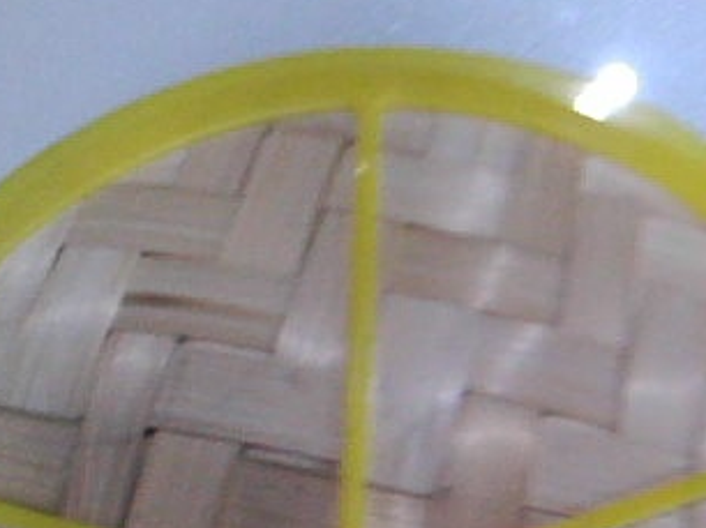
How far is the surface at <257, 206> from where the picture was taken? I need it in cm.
approximately 20.3 cm
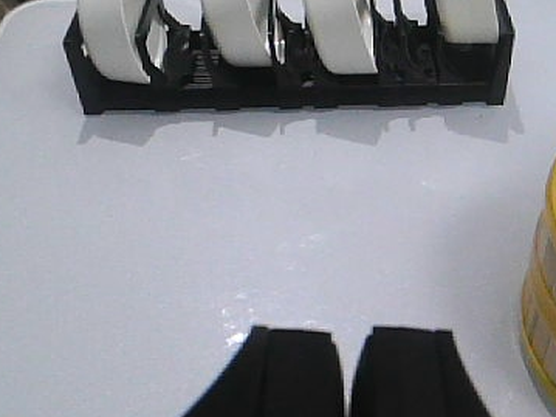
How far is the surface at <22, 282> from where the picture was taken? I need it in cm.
approximately 59.6 cm
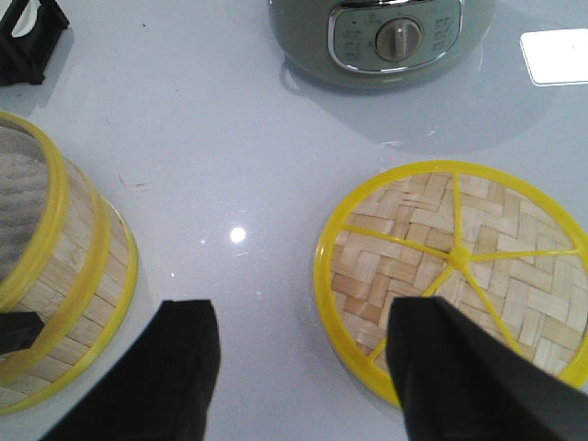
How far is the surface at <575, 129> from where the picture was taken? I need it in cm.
approximately 43.7 cm
